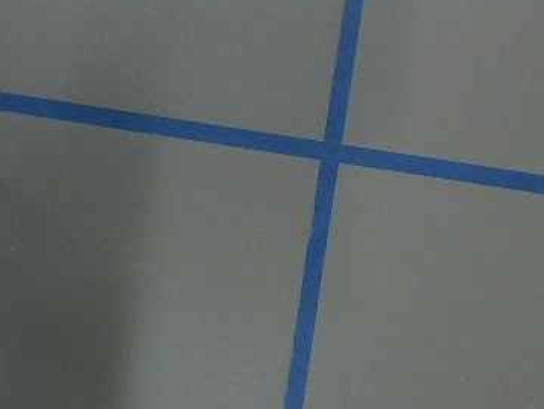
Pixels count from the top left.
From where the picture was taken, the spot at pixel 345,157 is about 38.3 centimetres away.
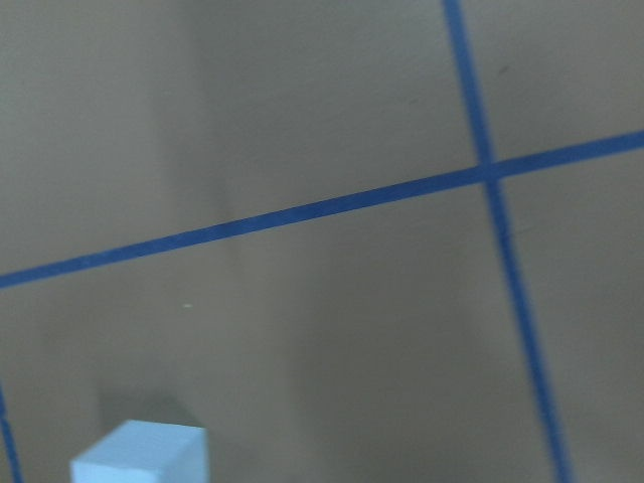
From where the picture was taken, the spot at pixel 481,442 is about 29.0 centimetres away.
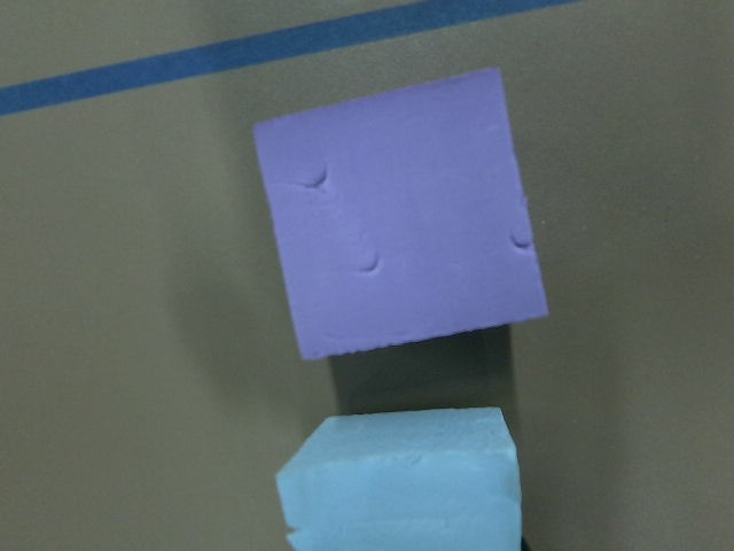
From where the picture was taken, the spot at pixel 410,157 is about 12.6 centimetres away.
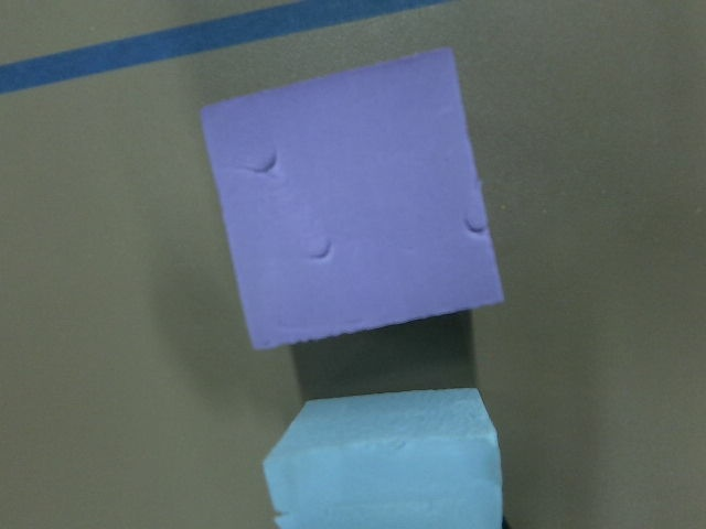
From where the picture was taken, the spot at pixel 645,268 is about 17.2 centimetres away.
